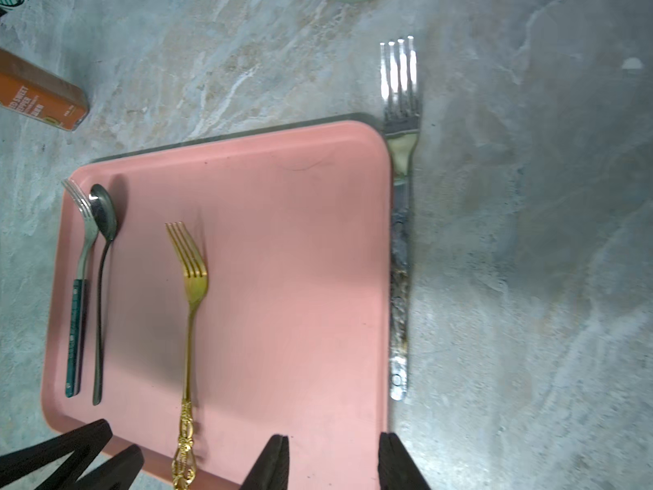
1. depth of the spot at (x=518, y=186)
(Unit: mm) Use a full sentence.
Relative to the camera, the spot at (x=518, y=186) sits at a depth of 161 mm.
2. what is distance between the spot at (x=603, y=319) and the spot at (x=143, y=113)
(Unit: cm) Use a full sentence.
Measured point to point, the spot at (x=603, y=319) and the spot at (x=143, y=113) are 39.4 cm apart.
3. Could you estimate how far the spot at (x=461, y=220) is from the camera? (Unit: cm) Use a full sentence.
The camera sees the spot at (x=461, y=220) at a depth of 17.2 cm.
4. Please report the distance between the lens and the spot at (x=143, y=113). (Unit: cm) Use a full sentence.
The distance between the lens and the spot at (x=143, y=113) is 27.6 cm.
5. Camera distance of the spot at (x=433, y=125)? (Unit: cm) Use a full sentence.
Relative to the camera, the spot at (x=433, y=125) sits at a depth of 17.5 cm.
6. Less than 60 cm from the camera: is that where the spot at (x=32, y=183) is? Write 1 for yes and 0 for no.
1
